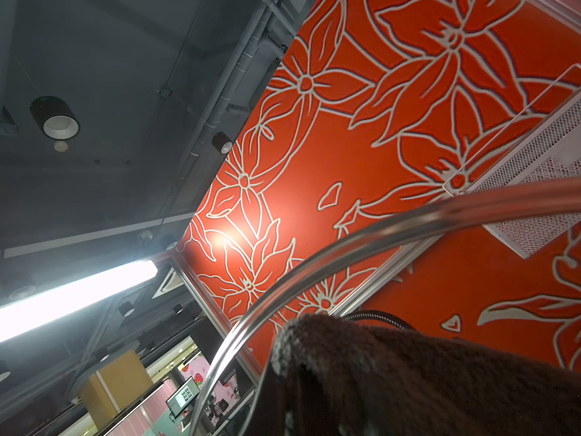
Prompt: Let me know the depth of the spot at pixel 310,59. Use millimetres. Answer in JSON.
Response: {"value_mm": 574}

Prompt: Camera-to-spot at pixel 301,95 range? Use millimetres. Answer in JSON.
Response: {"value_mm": 596}

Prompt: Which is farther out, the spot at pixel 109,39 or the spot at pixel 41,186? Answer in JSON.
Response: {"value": "spot at pixel 41,186"}

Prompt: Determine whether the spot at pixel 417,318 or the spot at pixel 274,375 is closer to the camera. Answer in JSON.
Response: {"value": "spot at pixel 274,375"}

